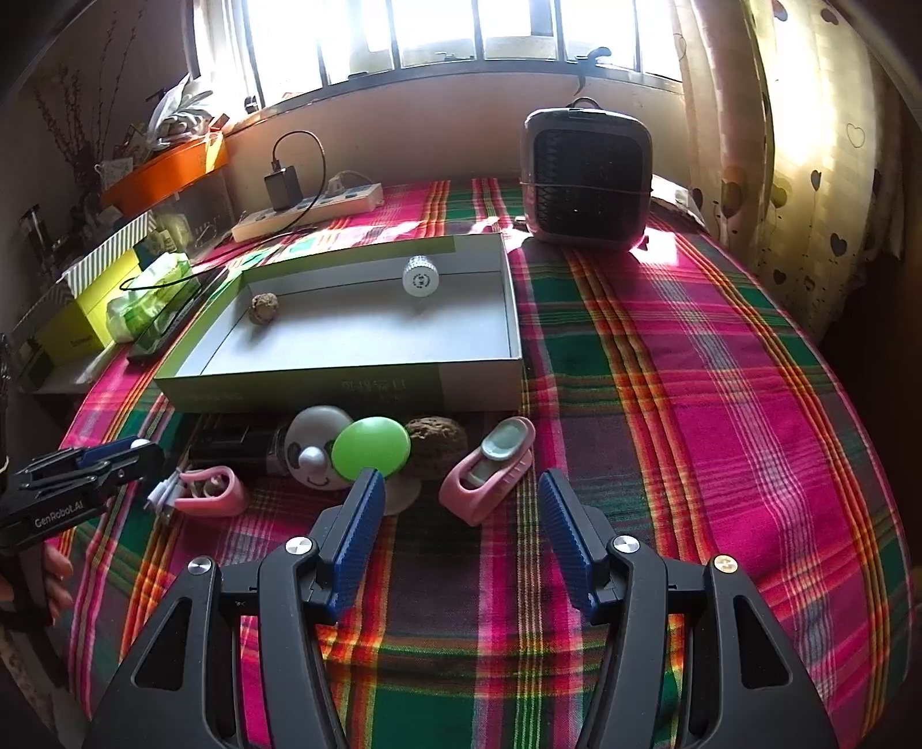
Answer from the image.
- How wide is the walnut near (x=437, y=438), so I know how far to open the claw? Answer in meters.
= 0.025
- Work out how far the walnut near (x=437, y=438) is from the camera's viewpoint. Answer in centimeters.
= 14.5
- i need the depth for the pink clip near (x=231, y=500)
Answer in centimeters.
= 14.2
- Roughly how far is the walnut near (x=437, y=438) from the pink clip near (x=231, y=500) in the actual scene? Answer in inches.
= 4.2
